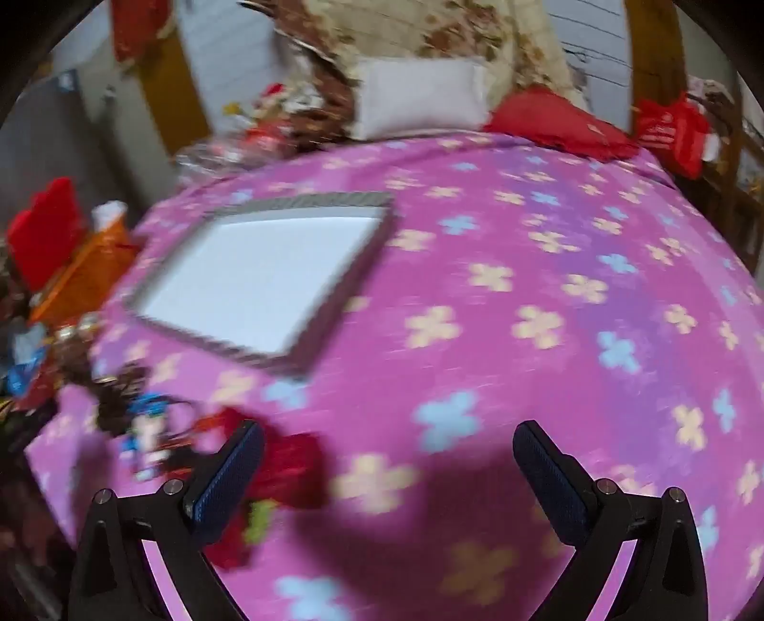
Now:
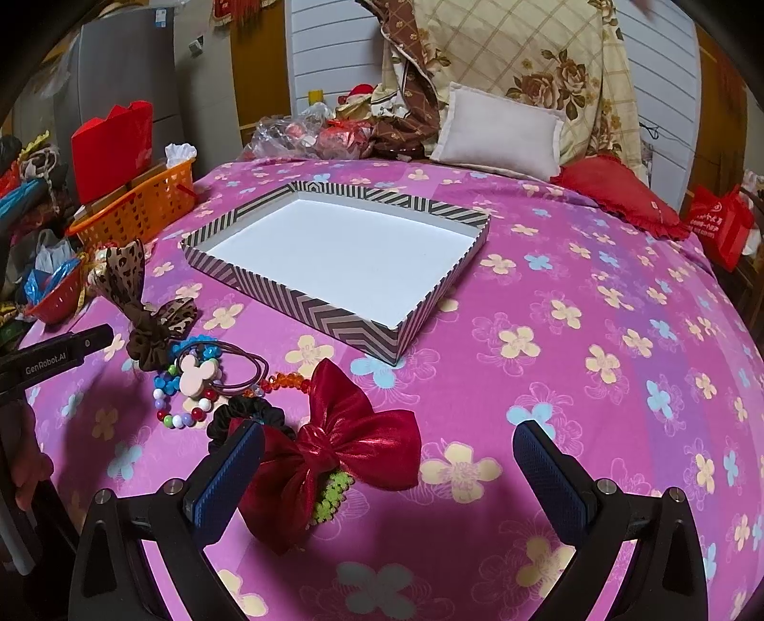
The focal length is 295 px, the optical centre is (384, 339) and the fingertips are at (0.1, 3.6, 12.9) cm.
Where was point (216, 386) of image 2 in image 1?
[166, 438]
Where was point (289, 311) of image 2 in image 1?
[211, 352]
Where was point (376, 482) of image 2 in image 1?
[293, 504]
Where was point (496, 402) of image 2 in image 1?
[406, 402]
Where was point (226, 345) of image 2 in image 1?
[170, 397]
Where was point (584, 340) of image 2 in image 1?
[514, 302]
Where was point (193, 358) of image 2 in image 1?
[144, 418]
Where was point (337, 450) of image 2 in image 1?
[256, 480]
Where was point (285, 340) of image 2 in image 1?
[214, 380]
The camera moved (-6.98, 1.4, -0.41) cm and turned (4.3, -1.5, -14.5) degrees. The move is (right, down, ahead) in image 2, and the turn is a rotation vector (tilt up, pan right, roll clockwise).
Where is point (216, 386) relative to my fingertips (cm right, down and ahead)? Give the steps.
Same point in image 1: (166, 438)
Lens distortion: too large to triangulate
Depth by eye: about 19.0 cm
Right of the camera: about -12.3 cm
Down from the camera: about 3.4 cm
Offset = (right, down, depth) - fingertips = (-12.3, 3.4, 19.0) - (0.1, 3.6, 12.9) = (-12.4, -0.2, 6.1) cm
Between the fingers? no
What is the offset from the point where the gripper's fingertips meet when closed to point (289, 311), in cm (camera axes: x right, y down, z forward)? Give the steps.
Same point in image 1: (211, 352)
Lens distortion: too large to triangulate
Depth by eye: about 24.2 cm
Right of the camera: about -8.1 cm
Down from the camera: about -2.4 cm
Offset = (right, down, depth) - fingertips = (-8.1, -2.4, 24.2) - (0.1, 3.6, 12.9) = (-8.2, -6.0, 11.3) cm
Between the fingers? no
